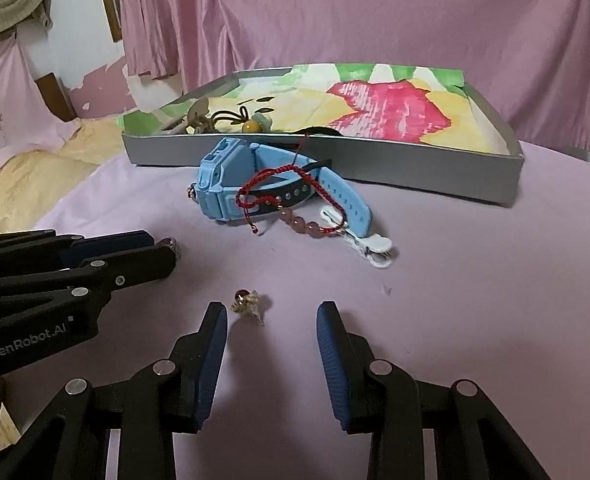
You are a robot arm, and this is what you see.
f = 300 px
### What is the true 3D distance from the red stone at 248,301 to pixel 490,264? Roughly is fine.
13cm

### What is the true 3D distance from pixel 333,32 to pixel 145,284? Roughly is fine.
97cm

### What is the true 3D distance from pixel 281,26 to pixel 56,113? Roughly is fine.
207cm

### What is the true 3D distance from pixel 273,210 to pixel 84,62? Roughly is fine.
229cm

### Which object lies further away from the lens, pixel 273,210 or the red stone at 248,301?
Pixel 273,210

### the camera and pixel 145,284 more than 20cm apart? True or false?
False

